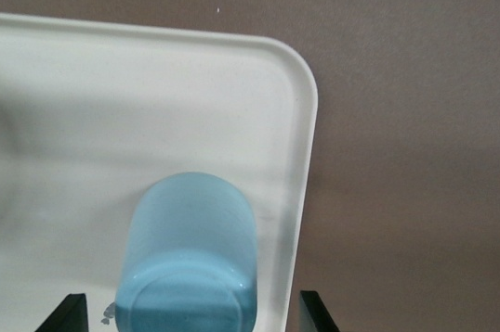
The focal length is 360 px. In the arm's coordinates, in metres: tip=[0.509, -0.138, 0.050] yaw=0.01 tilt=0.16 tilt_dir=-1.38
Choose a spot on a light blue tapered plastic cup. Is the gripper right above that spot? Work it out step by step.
Light blue tapered plastic cup: at (189, 285)
Going straight down, the gripper lands at: (194, 299)
Gap right in the picture ≈ 0.000 m
Gap up in the picture ≈ 0.027 m
Picture right, in the arm's axes = (cos(yaw), sin(yaw)) = (cos(0.01), sin(0.01)) = (1.000, 0.010)
Picture up, in the arm's axes = (-sin(yaw), cos(yaw)) = (-0.010, 1.000)
Move = gap right × picture right + gap up × picture up = 0.000 × (1.000, 0.010) + 0.027 × (-0.010, 1.000) = (0.000, 0.027) m
Target = tip + move = (0.509, -0.138) + (0.000, 0.027) = (0.509, -0.111) m
Distance to move = √(0.000² + 0.027²) = 0.027 m
Lined up (within 0.02 m)? 0.027 ≥ 0.02, so no
